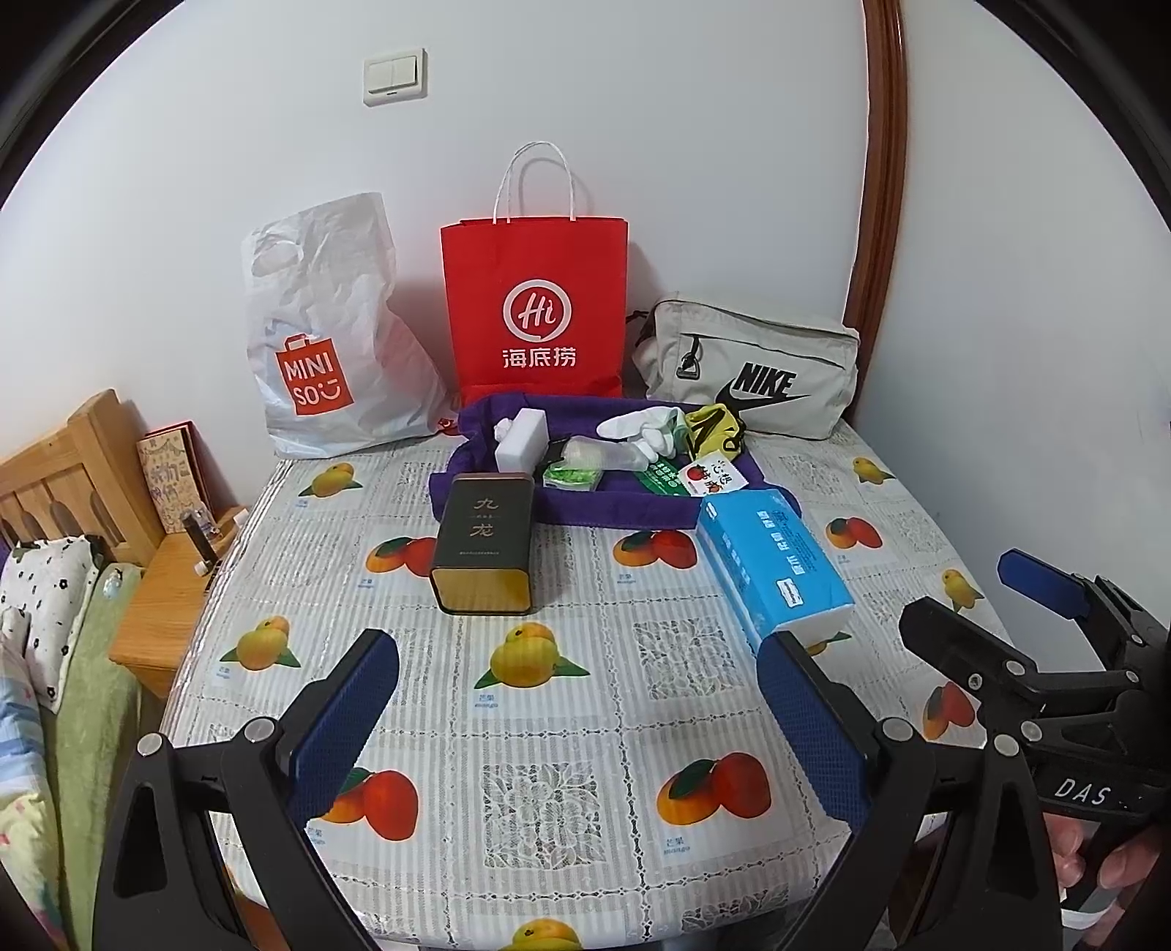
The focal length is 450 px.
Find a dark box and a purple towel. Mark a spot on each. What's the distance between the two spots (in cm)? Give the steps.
Dark box: at (485, 529), depth ≈ 36.3 cm
Purple towel: at (620, 503), depth ≈ 44.6 cm
Offset across the image ≈ 12.0 cm
Depth offset = 44.6 − 36.3 = 8.3 cm
Distance = √(offset across the image² + depth offset²) = √(12.0² + 8.3²) = 14.6 cm
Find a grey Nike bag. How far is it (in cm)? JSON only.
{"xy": [787, 374], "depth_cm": 57.1}
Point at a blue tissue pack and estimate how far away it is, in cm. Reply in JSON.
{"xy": [778, 582], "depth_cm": 33.4}
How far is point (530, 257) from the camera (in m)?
0.48
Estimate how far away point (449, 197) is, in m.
0.51
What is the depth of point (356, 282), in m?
0.40
